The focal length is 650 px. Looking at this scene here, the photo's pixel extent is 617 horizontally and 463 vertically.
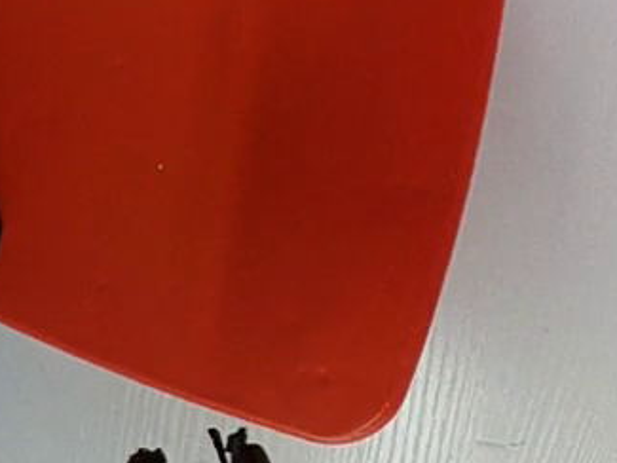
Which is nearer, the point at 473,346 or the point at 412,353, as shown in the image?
the point at 412,353

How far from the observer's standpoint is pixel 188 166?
18.7 centimetres

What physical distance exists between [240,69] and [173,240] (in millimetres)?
54

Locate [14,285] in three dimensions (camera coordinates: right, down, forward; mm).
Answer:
(-97, 20, 201)

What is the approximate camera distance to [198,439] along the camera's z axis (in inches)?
10.34

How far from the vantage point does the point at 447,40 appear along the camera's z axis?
16.7cm

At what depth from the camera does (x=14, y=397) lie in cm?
27.9

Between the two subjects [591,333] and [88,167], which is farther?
[591,333]

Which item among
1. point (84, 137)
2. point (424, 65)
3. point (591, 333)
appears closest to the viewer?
point (424, 65)

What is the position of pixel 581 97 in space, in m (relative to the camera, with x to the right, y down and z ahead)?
(0.101, -0.045, 0.222)

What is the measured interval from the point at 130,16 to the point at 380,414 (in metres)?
0.140

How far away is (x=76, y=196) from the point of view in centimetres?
19.4

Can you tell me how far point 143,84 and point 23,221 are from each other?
0.200 ft

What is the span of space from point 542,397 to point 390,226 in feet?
0.358

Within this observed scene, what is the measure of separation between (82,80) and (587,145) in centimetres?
17.6

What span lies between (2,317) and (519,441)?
0.195 m

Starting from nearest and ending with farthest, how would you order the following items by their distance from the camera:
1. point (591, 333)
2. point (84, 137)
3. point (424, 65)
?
point (424, 65) < point (84, 137) < point (591, 333)

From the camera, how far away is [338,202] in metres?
0.180

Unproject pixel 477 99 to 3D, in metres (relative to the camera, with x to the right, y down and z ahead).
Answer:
(0.046, -0.034, 0.168)

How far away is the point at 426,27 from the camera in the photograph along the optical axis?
16.8 centimetres

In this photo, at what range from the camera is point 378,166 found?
0.177 metres

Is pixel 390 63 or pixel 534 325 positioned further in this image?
pixel 534 325

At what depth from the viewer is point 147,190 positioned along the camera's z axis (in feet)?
0.622
